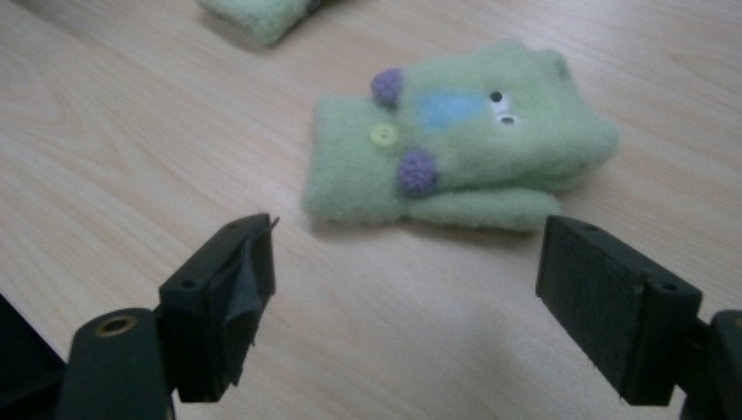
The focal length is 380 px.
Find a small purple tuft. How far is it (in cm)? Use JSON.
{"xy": [387, 81], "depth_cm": 15.3}
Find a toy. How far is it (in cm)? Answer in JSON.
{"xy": [478, 135], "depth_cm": 13.2}
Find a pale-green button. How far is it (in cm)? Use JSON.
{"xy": [385, 133], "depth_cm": 14.5}
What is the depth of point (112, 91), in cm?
19.1
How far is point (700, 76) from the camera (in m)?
0.174
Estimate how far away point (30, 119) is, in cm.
18.5
